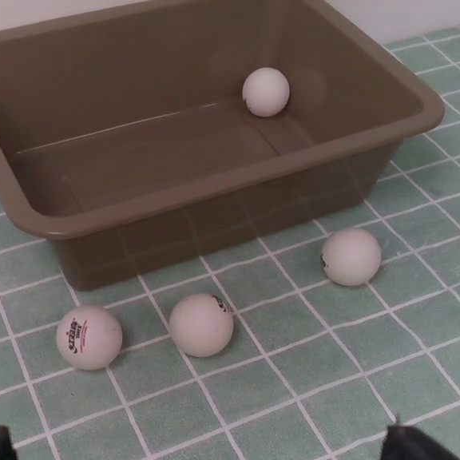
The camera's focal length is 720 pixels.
A grasp on the white table tennis ball at pixel (199, 318) requires a jaw opening of about 38 mm.
From where the picture was taken, the white table tennis ball at pixel (199, 318) is about 429 mm away.
The vector from the box at pixel (145, 174) to the white table tennis ball at pixel (199, 318) has a length of 185 mm.
In camera coordinates, the box at pixel (145, 174) has a depth of 573 mm.
